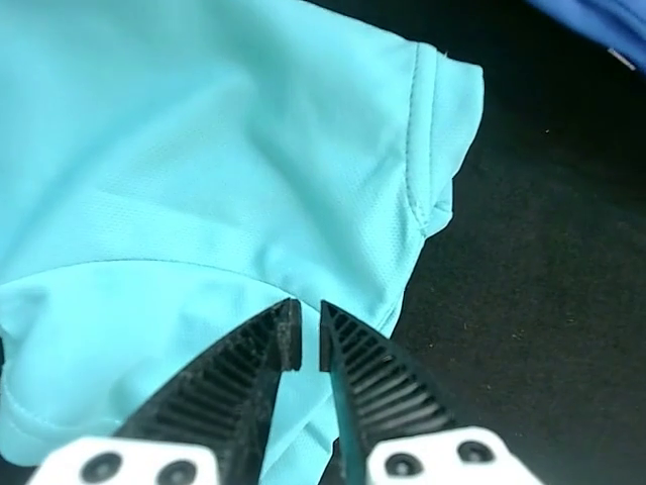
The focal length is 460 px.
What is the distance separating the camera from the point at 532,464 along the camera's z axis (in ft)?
0.682

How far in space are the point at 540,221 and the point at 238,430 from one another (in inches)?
6.63

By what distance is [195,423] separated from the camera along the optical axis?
8.6cm

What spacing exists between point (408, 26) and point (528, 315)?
0.444 ft

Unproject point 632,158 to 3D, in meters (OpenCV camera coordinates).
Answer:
(0.141, -0.035, 0.206)

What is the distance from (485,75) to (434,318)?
0.351 ft

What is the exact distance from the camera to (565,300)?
20.6 cm

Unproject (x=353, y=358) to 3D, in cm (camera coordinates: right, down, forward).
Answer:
(0.8, 2.8, 10.4)

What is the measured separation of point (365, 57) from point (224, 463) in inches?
4.91

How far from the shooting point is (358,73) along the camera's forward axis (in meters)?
0.150

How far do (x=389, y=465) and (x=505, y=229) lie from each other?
0.150 meters

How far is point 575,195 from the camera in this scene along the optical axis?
0.670 ft

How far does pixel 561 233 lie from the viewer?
20.4 centimetres

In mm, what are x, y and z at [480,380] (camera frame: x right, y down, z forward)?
(72, 63, 203)

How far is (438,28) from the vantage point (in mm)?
194

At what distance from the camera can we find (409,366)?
0.330 feet

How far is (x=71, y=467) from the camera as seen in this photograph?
0.071 meters

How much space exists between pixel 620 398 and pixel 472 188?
120 mm
